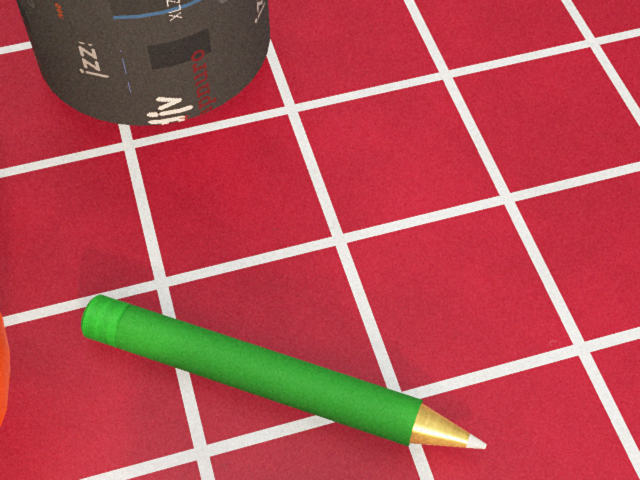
Across, is the marker bigger than 3 cm? True or false?

false

How much distance separates the camera from the marker?

It's about 24.4 cm away.

Measure longest side of the marker.

close to 10.7 cm

